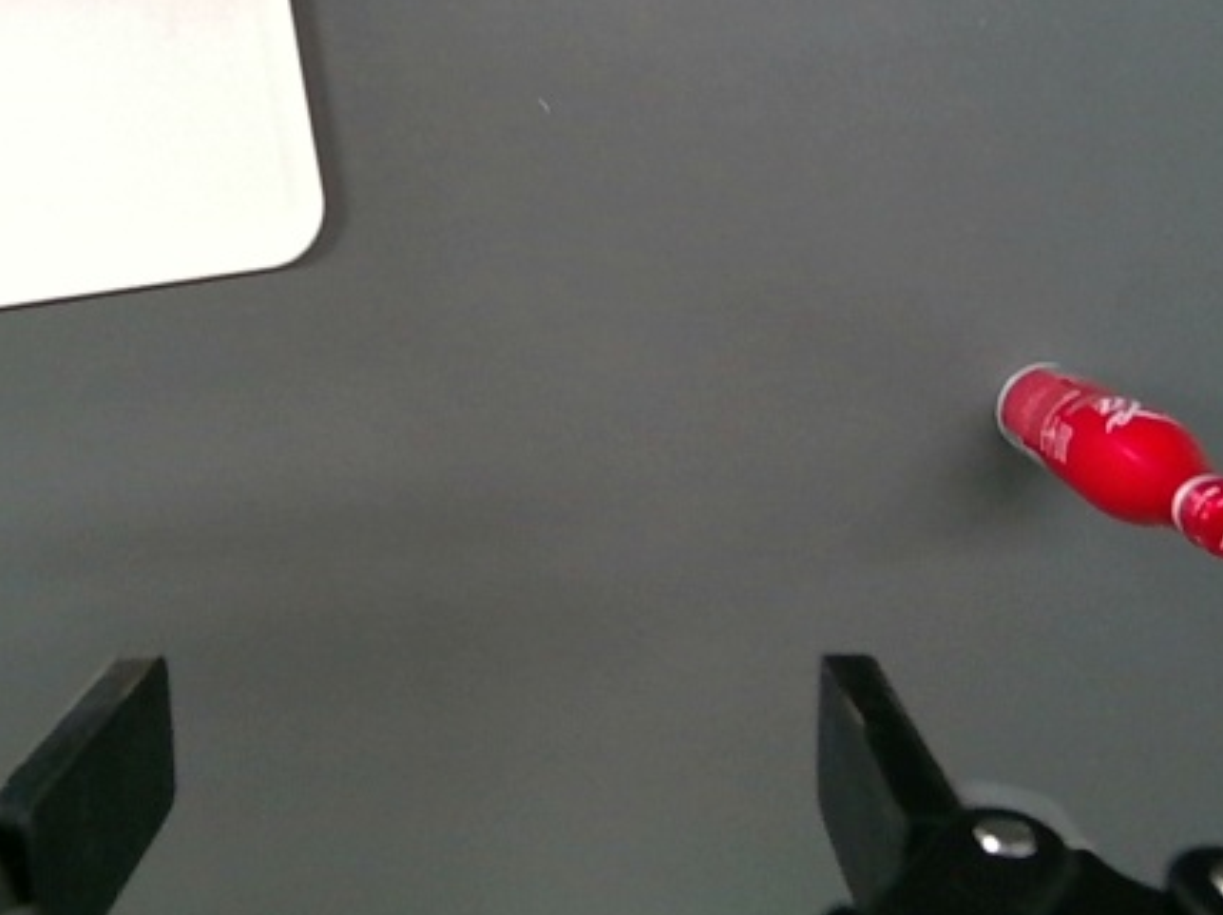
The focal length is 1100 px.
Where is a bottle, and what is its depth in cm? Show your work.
Pixel: (1124, 454)
Opposite edges: (1109, 514), (1159, 414)
Size in pixels = √((1159 - 1109)² + (514 - 414)²) = 112 px
Actual size ≈ 5.0 cm
Depth = focal length · actual size / size in pixels = 1100 · 5.0 / 112 = 49.1 cm
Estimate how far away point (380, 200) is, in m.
0.58
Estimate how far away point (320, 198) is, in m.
0.58
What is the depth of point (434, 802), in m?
0.62
